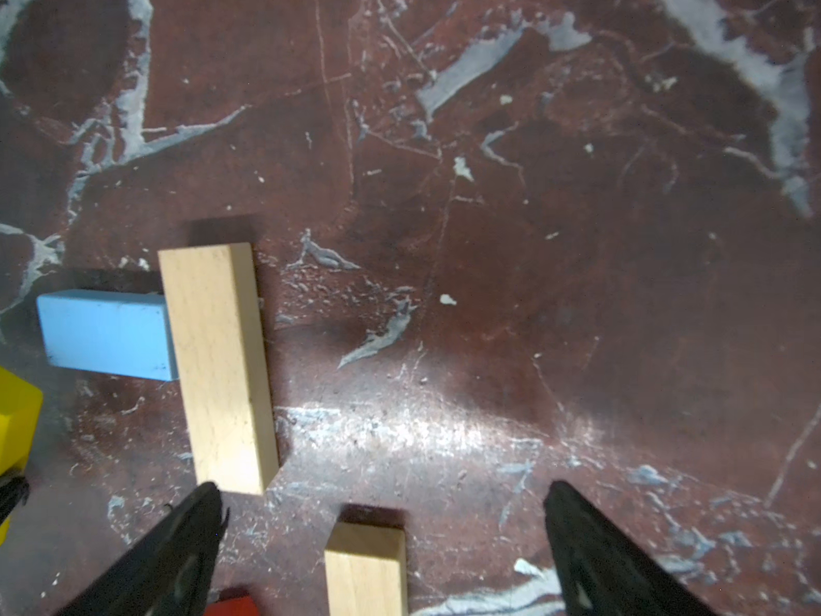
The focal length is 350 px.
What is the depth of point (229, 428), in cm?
13.2
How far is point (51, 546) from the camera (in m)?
0.19
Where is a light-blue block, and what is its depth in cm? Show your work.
Location: (104, 332)
Edges: (105, 372), (110, 292)
Size in pixels = √((110 − 105)² + (372 − 292)²) = 80 px
Real size ≈ 3.0 cm
Distance = focal length × real size / size in pixels = 350 × 3.0 / 80 = 13.1 cm
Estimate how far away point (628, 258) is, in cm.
10.7
